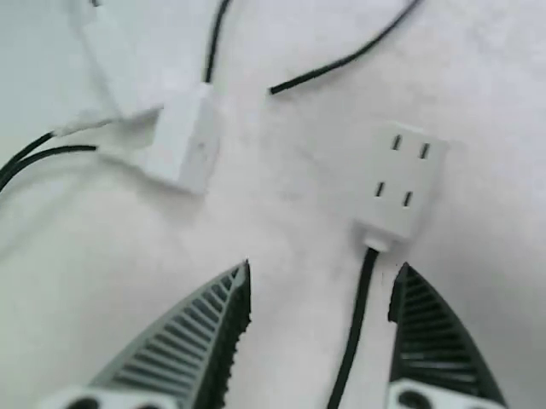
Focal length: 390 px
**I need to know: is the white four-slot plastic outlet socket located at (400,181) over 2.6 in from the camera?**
Yep

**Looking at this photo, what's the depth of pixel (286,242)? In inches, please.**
The distance between the lens and pixel (286,242) is 7.0 in.

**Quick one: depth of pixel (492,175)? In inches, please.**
From the viewpoint of this photo, pixel (492,175) is 6.3 in away.

